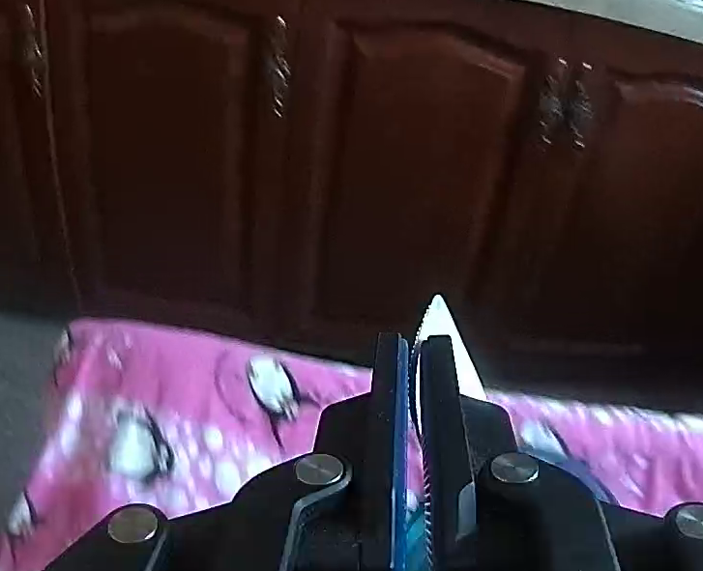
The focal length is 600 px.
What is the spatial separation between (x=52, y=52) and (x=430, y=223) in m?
0.663

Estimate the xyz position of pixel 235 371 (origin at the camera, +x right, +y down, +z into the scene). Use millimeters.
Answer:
(-81, 60, 407)

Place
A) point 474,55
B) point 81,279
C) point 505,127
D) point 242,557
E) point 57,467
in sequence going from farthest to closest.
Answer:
point 81,279
point 505,127
point 474,55
point 57,467
point 242,557

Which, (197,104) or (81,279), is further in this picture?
(81,279)

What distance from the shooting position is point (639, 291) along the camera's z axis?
1.009 metres

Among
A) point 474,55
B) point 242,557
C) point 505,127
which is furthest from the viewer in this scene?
point 505,127

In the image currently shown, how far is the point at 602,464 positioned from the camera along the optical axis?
380 mm

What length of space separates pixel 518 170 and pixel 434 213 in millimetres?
149

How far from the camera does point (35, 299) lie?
3.632 feet

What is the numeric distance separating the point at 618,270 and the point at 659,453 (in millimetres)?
669

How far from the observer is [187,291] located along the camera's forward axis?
106.8 cm

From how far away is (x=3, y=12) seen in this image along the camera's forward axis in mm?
738

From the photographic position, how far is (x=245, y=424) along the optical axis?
0.388 m

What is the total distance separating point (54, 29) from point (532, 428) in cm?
83.3

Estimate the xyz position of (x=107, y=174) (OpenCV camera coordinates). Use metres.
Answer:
(-0.407, -0.174, 0.920)

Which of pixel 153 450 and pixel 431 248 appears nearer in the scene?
pixel 153 450

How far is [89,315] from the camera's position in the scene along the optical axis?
3.681 feet

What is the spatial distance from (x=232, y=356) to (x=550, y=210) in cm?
66.4

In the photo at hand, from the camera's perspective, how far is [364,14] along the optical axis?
0.738m

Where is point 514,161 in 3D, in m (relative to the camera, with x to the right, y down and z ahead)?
(0.247, -0.186, 0.865)

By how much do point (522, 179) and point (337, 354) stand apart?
19.35 inches

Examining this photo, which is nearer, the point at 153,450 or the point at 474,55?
the point at 153,450

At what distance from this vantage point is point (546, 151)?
2.790 ft
